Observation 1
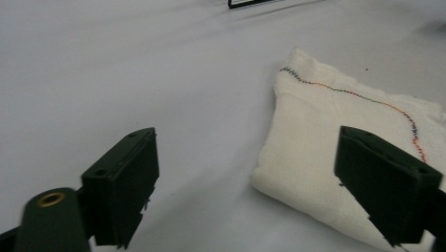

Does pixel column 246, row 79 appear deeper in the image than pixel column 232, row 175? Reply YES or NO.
YES
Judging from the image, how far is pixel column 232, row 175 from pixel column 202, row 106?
2.4 inches
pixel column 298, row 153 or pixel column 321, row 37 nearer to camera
Pixel column 298, row 153
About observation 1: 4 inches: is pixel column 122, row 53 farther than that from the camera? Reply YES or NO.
YES
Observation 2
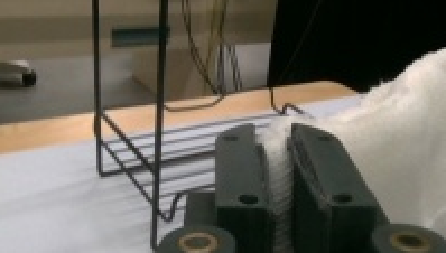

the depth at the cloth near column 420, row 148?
5.9 inches
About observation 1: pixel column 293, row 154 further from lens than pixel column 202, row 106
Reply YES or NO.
NO
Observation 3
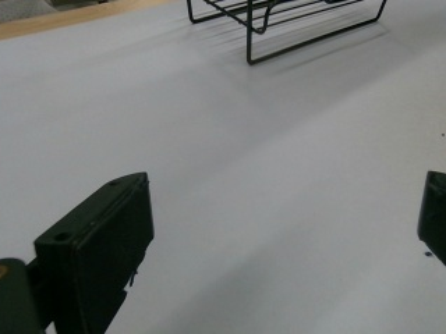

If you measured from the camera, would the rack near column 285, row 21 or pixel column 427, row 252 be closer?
Pixel column 427, row 252
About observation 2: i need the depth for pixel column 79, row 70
86.9 inches
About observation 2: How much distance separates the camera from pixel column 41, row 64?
87.7 inches
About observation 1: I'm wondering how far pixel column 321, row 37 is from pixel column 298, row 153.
7.6 inches
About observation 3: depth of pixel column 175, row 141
8.5 inches
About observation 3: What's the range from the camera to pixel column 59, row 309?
2.6 inches
